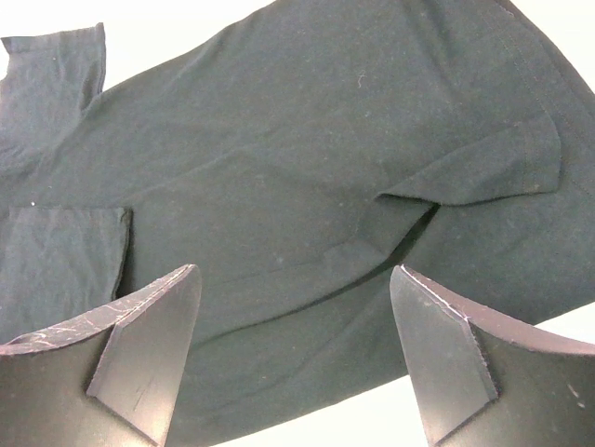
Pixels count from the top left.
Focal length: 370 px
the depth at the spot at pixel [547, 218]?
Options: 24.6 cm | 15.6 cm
24.6 cm
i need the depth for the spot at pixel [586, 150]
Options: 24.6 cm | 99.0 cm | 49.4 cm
24.6 cm
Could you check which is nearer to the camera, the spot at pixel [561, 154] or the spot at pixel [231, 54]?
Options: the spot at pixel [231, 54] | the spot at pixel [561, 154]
the spot at pixel [561, 154]
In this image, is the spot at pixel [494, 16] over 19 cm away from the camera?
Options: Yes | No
Yes
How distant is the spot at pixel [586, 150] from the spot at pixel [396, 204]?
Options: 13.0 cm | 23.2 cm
13.0 cm
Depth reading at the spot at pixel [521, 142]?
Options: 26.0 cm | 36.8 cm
26.0 cm
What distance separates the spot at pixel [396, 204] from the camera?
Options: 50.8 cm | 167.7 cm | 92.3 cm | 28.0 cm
28.0 cm
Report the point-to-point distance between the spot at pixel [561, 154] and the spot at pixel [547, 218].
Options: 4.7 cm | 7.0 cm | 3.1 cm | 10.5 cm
4.7 cm
